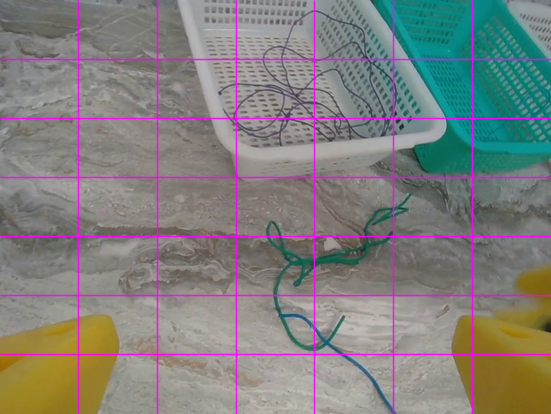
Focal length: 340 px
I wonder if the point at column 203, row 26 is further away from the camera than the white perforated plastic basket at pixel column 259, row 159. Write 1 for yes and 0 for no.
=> 1
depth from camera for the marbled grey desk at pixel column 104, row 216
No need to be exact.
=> The camera sees the marbled grey desk at pixel column 104, row 216 at a depth of 14 inches.
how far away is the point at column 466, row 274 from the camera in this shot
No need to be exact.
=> The point at column 466, row 274 lies at roughly 16 inches from the camera.
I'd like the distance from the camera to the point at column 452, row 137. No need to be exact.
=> From the look of it, the point at column 452, row 137 is 16 inches from the camera.
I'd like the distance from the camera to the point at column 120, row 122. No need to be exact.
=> The camera is separated from the point at column 120, row 122 by 16 inches.
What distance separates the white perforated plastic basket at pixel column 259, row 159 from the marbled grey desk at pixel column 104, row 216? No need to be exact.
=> Straight-line distance, the white perforated plastic basket at pixel column 259, row 159 to the marbled grey desk at pixel column 104, row 216: 7 inches.
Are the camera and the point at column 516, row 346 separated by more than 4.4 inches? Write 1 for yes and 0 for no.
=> 0
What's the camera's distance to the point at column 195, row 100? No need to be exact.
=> Relative to the camera, the point at column 195, row 100 sits at a depth of 18 inches.
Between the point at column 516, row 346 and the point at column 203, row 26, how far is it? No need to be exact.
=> The point at column 203, row 26 and the point at column 516, row 346 sit about 22 inches from each other.
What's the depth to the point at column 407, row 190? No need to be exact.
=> The distance from the camera to the point at column 407, row 190 is 18 inches.
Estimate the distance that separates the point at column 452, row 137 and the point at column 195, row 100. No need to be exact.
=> The actual distance between the point at column 452, row 137 and the point at column 195, row 100 is close to 13 inches.
